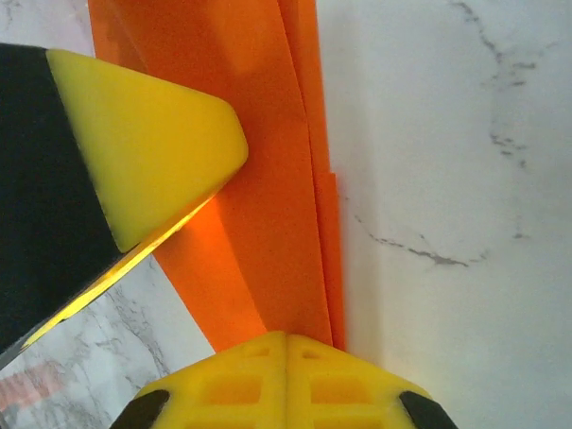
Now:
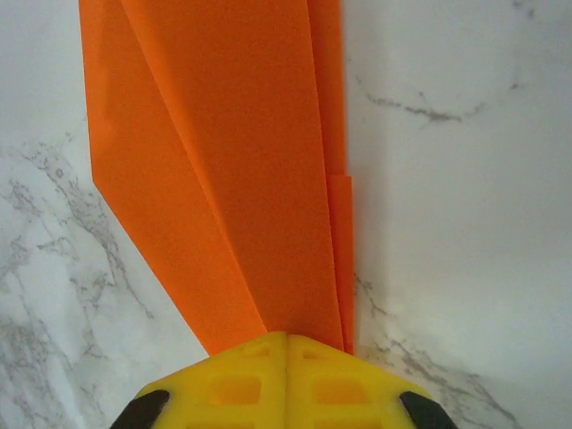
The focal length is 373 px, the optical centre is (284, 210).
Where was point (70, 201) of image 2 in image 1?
[117, 306]
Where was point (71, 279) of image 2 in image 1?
[126, 377]
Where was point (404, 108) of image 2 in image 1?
[404, 248]
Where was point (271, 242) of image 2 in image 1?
moved
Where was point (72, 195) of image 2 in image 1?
[118, 301]
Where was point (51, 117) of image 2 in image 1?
hidden
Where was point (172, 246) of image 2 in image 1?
hidden
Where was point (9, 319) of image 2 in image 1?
[80, 406]
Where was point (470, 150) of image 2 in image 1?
[478, 296]
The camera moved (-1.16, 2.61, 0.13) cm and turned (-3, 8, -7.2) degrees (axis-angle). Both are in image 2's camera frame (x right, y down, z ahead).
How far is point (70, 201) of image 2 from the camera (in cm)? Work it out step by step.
Same point in image 1: (117, 306)
Lens distortion: small
With the camera's turn undone = (117, 306) rotated by (3, -8, 7.2) degrees = (42, 266)
Parallax in y = 266 - 201 = 65 px
Pixels from centre = 266 - 210 = 56 px
Depth = (focal length · move down - pixels from centre · move ahead) / parallax = (373 · 2.61 - 56 · 0.13) / 65 = (973.53 - 7.28) / 65 = 966.25 / 65 = 14.9 cm
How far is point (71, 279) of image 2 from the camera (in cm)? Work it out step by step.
Same point in image 1: (126, 377)
Lens distortion: small
With the camera's turn undone = (126, 377) rotated by (3, -8, 7.2) degrees = (44, 340)
Parallax in y = 340 - 279 = 61 px
Pixels from centre = 340 - 210 = 130 px
Depth = (focal length · move down - pixels from centre · move ahead) / parallax = (373 · 2.61 - 130 · 0.13) / 61 = (973.53 - 16.9) / 61 = 956.63 / 61 = 15.7 cm
